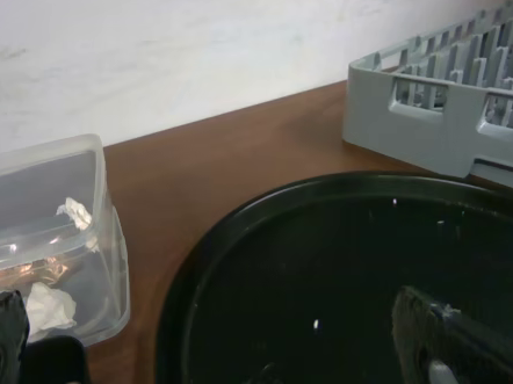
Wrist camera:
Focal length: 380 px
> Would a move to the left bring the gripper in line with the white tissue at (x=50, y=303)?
yes
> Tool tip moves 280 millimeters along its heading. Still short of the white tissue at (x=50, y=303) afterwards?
no
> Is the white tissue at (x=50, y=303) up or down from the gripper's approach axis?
down
